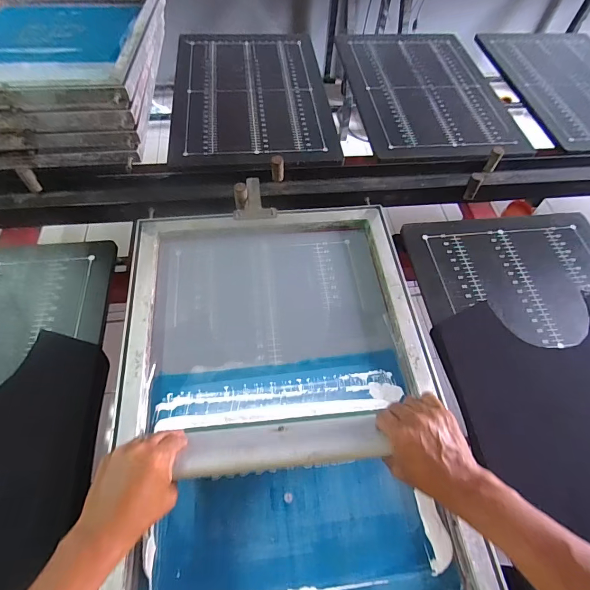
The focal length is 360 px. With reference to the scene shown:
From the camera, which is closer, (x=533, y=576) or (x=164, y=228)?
(x=533, y=576)

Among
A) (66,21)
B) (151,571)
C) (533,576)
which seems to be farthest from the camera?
(66,21)

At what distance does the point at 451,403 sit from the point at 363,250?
306mm

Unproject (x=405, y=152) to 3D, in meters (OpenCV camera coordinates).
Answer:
(0.252, -0.323, 0.824)

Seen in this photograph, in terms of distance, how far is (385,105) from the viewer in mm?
920

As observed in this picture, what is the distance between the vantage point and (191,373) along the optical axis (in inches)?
21.82

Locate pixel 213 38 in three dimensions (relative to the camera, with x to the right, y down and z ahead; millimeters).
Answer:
(-237, -748, 1059)

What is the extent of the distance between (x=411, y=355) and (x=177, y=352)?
36.5cm

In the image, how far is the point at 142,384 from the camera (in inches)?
20.65

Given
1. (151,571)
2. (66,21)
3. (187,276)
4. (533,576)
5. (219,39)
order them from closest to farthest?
(533,576), (151,571), (187,276), (66,21), (219,39)

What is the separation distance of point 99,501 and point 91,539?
0.102 ft

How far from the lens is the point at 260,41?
3.448 feet

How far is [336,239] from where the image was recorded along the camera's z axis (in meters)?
0.70

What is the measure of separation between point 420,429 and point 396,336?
20.6 cm

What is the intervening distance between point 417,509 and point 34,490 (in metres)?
0.69

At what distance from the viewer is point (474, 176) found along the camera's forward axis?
72.6cm

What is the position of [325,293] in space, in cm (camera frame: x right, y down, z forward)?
(5.3, -0.2, 63.6)

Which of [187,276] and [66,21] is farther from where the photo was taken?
[66,21]

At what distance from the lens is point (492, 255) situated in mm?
698

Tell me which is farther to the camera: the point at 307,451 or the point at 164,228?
the point at 164,228

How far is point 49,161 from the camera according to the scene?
0.68m

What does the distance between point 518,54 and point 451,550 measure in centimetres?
130.9

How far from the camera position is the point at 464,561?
43.9 cm
